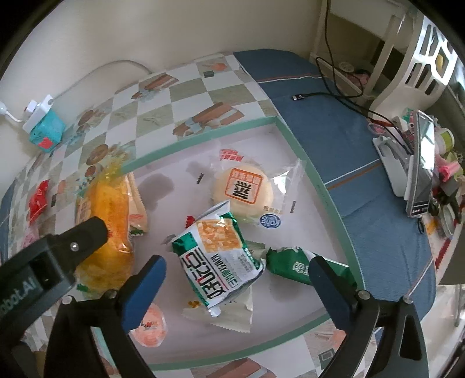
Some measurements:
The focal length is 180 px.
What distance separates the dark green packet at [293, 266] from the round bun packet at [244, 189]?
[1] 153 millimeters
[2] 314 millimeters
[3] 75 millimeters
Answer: [3]
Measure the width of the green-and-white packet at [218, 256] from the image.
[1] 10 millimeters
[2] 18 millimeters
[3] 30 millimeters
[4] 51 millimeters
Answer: [4]
